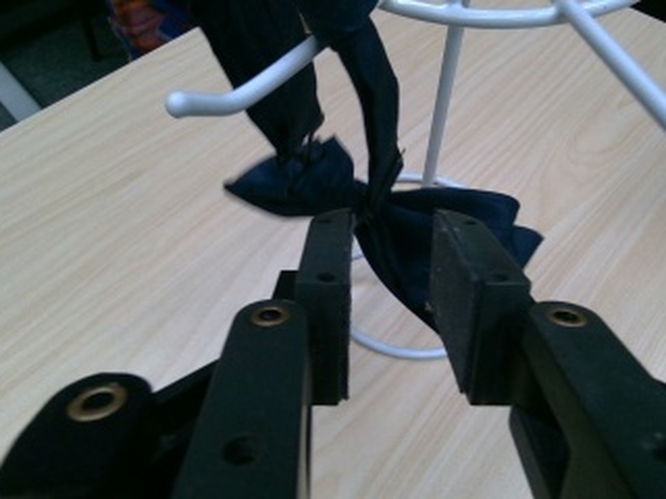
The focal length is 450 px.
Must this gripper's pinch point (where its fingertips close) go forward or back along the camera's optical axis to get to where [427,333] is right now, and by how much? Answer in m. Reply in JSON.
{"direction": "forward", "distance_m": 0.162}

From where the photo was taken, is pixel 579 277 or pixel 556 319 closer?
pixel 556 319

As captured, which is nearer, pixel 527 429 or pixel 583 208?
pixel 527 429

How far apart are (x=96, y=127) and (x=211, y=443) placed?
0.38 metres

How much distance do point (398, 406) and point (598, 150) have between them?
0.840 feet

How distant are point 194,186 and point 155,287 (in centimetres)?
8.3

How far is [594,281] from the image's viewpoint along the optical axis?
0.28 m

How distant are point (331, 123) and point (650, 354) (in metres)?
0.27

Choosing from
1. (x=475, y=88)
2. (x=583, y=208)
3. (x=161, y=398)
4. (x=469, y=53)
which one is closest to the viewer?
(x=161, y=398)

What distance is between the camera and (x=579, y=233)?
302 mm

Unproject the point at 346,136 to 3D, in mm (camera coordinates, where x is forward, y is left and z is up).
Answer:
(356, -11, 89)

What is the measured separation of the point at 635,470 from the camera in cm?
4.6

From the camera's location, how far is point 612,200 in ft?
1.04

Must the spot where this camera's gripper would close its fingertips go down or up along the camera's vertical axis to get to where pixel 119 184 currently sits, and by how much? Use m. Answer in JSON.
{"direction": "up", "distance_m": 0.043}

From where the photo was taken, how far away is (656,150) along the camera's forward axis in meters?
0.34

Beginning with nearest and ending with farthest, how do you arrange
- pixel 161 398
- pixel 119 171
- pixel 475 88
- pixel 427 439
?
pixel 161 398 → pixel 427 439 → pixel 119 171 → pixel 475 88

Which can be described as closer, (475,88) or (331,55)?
(475,88)

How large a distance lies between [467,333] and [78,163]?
35.3 centimetres

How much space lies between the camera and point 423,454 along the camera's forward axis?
236 millimetres

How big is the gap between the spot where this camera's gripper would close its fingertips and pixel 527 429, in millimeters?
53

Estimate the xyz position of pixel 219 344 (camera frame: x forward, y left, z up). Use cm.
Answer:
(27.2, 6.7, -5.6)

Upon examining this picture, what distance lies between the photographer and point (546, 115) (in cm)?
36.2

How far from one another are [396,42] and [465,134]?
0.414 feet

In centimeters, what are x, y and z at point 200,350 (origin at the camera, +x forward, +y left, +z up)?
(27.0, 7.7, -5.9)

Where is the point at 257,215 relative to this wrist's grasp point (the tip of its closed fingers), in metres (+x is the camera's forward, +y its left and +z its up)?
(0.212, 0.064, 0.019)

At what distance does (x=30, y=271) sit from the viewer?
30.3 cm

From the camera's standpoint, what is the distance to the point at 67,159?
352 mm
